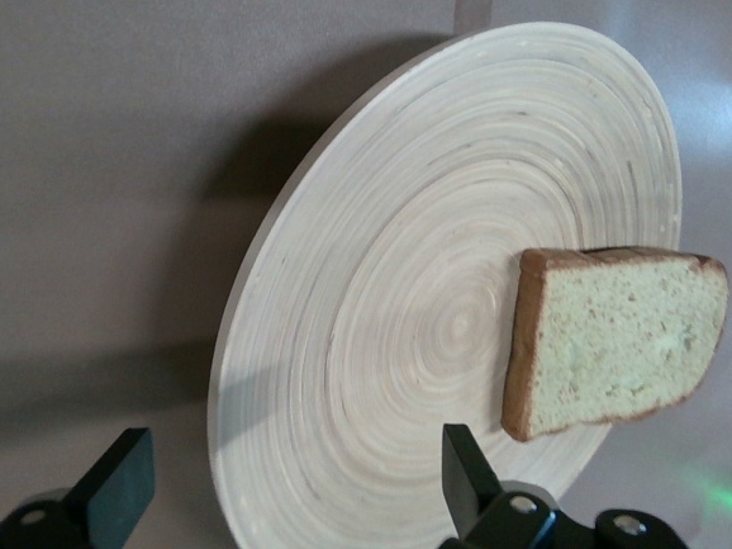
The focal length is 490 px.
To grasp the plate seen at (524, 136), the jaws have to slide right.
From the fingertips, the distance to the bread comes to 0.219 meters.
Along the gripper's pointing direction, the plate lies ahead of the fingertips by 0.083 meters.
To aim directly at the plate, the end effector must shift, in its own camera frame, up.
